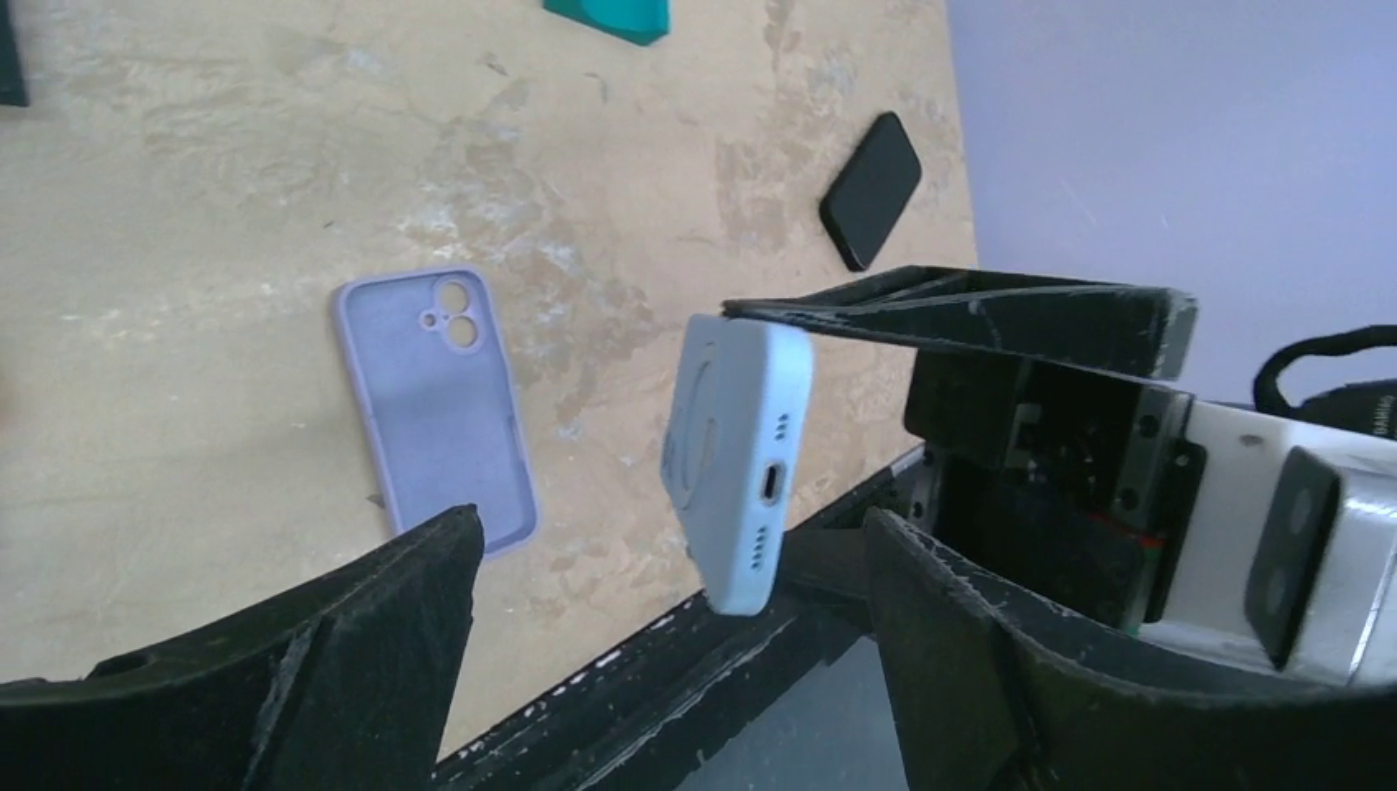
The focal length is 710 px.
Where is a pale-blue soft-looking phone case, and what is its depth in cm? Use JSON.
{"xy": [743, 379], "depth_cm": 17.1}
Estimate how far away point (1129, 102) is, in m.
0.663
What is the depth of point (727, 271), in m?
0.504
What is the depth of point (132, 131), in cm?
27.3
